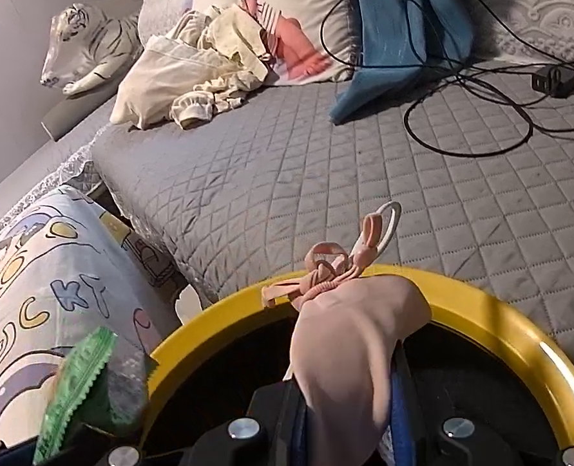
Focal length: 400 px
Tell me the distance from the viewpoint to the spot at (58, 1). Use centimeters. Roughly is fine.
About 175cm

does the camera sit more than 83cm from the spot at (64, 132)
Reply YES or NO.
YES

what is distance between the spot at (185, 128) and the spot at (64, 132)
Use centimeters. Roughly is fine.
About 137cm

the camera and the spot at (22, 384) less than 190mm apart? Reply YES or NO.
NO

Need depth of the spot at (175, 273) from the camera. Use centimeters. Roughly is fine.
About 87cm

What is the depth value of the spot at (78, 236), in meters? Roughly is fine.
About 0.51m

